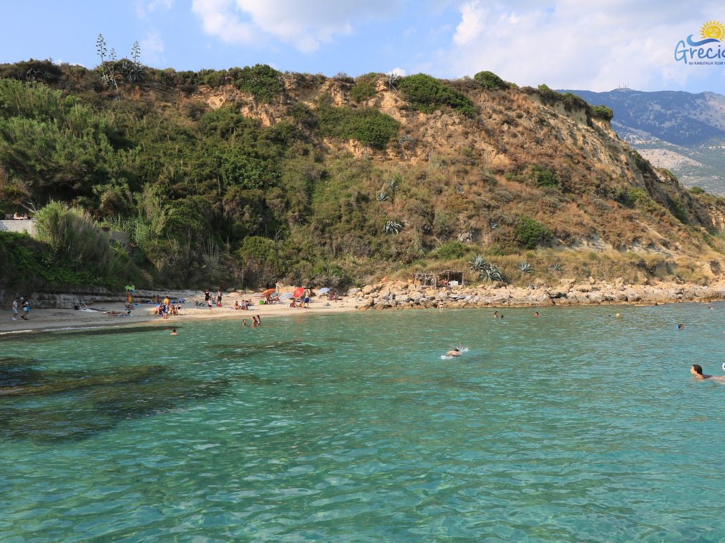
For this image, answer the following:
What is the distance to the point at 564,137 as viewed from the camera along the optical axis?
5379 cm

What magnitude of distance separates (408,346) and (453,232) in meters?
25.0

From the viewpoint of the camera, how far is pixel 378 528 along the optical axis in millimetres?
5622

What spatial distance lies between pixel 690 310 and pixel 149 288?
31.7 m

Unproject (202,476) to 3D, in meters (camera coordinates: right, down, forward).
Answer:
(-2.26, 2.89, 6.95)

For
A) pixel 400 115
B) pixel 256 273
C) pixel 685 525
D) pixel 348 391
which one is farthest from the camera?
pixel 400 115

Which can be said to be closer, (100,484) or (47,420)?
(100,484)

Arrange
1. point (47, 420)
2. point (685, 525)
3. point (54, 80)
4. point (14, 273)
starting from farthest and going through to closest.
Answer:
point (54, 80) → point (14, 273) → point (47, 420) → point (685, 525)

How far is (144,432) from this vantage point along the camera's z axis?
8720 millimetres

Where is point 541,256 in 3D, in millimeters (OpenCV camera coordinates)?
(14054, -1151, 39550)

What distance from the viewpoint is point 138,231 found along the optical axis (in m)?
31.2

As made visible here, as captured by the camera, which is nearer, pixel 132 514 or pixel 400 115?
pixel 132 514

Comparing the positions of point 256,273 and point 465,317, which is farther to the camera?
point 256,273

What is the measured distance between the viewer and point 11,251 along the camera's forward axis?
73.9ft

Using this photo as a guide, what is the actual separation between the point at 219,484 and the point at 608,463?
5.61m

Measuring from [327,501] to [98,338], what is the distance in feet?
52.4

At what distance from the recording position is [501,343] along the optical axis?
18306mm

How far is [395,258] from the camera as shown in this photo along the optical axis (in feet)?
127

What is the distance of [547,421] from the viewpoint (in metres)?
9.33

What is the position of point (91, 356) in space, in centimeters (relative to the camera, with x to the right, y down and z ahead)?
(-852, 268, 1540)

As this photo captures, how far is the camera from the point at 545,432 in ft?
28.8

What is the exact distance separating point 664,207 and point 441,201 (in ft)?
87.9

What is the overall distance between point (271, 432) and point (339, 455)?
164 cm
